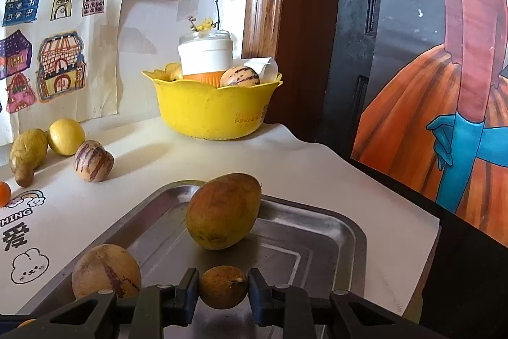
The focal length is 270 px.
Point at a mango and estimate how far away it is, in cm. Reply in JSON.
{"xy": [224, 211], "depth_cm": 18.7}
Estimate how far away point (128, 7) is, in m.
0.323
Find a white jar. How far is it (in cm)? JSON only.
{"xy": [206, 52], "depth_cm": 32.8}
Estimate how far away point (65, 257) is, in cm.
19.6
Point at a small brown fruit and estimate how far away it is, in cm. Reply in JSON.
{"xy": [223, 286], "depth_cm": 12.2}
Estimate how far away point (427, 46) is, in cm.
34.8
